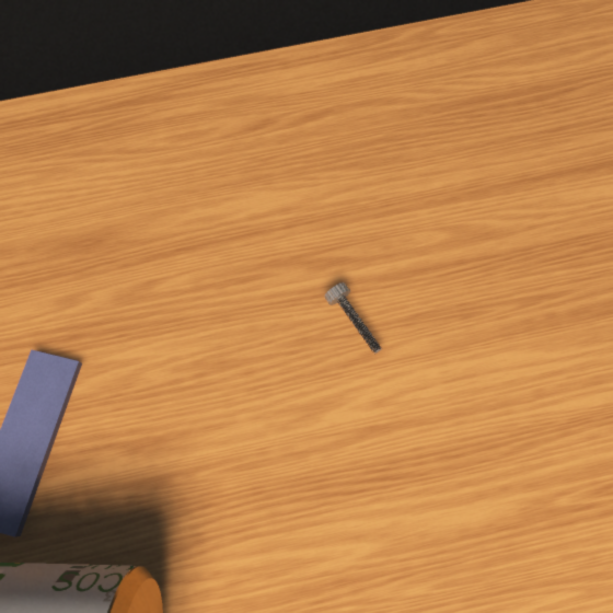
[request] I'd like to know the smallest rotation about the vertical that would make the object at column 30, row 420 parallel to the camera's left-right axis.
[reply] 76 deg
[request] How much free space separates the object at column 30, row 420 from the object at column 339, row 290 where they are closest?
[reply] 11.7 centimetres
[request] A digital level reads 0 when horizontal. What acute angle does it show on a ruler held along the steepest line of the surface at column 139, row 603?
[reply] 90 deg
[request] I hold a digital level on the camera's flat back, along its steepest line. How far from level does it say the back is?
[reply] 17 deg
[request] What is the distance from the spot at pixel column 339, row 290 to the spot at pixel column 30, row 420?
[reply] 15.1 centimetres
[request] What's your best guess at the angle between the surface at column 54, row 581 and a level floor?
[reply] 66 deg
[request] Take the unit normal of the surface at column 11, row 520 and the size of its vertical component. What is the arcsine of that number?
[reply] 90 deg
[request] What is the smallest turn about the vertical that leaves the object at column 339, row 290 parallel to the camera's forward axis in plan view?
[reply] 30 deg
